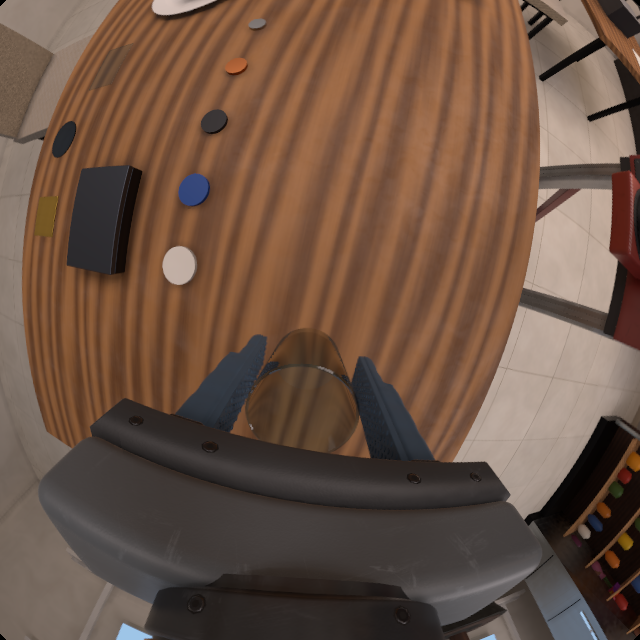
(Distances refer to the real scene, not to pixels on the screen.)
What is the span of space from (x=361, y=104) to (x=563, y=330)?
5.836 ft

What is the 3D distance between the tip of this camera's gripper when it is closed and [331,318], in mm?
201

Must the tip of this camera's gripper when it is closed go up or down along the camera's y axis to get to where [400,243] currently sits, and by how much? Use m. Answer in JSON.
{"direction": "up", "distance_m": 0.144}

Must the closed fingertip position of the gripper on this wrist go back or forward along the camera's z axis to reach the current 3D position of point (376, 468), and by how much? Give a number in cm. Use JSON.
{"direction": "back", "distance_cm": 13.6}

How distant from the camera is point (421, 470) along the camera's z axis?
70 mm

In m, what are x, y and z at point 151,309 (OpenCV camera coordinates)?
(-0.285, -0.018, 0.396)

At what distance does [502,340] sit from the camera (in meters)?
0.415

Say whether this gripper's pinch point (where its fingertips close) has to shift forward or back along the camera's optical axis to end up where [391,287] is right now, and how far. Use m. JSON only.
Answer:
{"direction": "forward", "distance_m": 0.187}

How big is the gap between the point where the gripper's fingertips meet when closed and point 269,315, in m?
0.210

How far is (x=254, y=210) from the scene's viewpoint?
36.5 centimetres

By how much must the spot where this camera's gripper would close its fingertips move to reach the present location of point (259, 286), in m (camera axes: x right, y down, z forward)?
(-0.082, -0.081, 0.185)

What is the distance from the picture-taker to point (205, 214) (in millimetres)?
364

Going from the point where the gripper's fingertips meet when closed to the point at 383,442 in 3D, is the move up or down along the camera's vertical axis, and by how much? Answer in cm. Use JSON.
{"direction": "down", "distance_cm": 2.4}

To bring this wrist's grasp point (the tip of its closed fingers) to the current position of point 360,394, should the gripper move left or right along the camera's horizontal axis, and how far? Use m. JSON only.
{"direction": "right", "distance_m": 0.034}

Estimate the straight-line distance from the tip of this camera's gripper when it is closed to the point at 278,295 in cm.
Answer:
20.7

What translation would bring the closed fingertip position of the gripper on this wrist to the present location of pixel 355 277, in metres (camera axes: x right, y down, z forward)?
(0.059, -0.093, 0.183)

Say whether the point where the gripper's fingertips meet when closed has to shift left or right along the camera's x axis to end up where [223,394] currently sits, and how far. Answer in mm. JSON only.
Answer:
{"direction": "left", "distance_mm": 34}

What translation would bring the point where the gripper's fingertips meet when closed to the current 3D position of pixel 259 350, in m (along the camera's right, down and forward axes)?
(-0.032, -0.011, -0.033)

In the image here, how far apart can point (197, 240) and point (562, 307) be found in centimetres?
78.8

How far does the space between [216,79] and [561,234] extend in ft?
5.860
